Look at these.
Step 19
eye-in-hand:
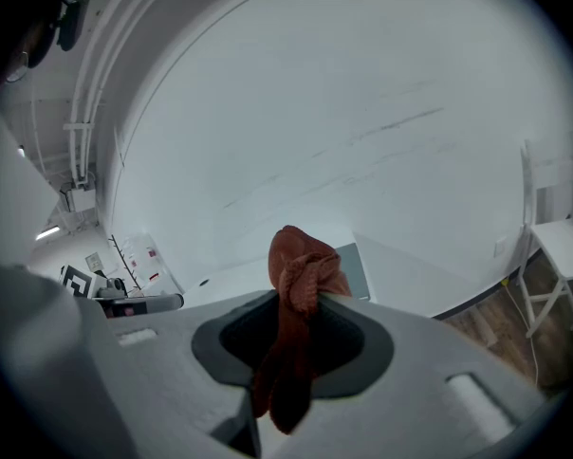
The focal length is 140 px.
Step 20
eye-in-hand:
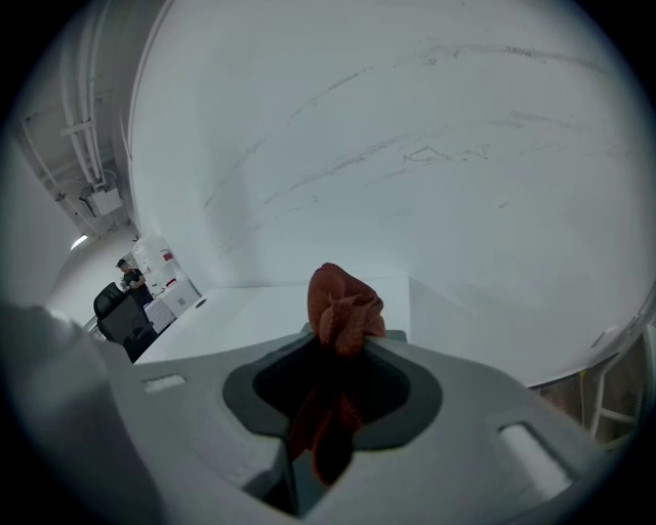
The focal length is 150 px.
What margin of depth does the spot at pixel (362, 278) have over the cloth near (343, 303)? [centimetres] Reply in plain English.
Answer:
About 19.6 centimeters.
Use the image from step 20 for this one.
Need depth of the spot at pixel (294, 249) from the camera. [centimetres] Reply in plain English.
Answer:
Maybe 33.5 centimeters.
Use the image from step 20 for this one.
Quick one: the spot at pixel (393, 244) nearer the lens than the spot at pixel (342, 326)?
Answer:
nope
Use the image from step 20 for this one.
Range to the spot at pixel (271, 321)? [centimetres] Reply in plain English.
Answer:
Somewhere near 30.0 centimeters.
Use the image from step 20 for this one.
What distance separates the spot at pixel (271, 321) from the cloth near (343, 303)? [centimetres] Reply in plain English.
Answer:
Looks like 25.7 centimeters.
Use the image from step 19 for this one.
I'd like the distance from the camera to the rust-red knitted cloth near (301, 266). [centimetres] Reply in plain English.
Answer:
That's 10.2 centimeters.
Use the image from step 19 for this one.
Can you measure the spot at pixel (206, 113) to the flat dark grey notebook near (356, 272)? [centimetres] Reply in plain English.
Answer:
Roughly 92.0 centimeters in a straight line.
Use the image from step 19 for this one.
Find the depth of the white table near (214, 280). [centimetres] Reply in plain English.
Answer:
Estimated at 71.7 centimeters.
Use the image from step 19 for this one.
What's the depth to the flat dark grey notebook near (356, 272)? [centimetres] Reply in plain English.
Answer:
I'd estimate 30.1 centimeters.
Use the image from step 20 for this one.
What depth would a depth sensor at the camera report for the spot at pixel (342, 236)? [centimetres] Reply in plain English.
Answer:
The spot at pixel (342, 236) sits about 26.9 centimeters away.
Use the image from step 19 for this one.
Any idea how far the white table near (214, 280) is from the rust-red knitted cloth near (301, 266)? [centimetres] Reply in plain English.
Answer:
Roughly 77.6 centimeters.
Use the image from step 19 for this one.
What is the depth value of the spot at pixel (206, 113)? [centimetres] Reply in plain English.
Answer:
Its depth is about 54.1 centimeters.
